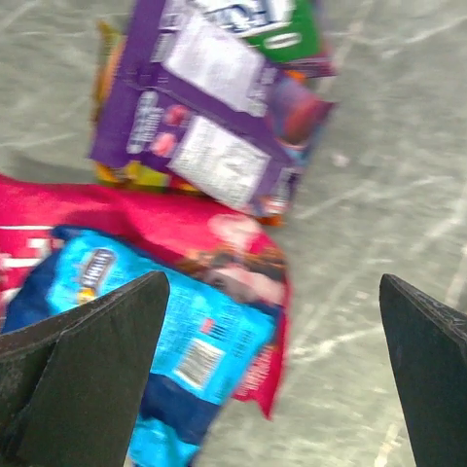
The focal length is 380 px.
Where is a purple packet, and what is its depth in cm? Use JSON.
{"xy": [198, 109], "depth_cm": 26.4}
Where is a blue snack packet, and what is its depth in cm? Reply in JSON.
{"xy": [212, 338], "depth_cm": 25.7}
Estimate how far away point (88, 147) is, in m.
0.312
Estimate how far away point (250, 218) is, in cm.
29.9
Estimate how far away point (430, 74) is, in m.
0.387
